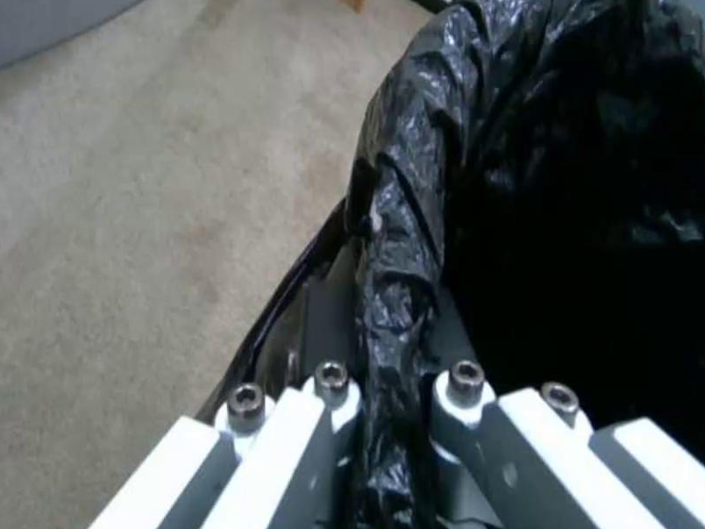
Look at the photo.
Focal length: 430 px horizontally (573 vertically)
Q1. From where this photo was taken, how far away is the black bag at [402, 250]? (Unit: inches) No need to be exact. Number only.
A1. 4

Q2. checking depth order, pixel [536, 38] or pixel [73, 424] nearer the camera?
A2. pixel [536, 38]

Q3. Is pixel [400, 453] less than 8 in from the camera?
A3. Yes

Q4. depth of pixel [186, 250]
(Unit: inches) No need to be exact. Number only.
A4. 21

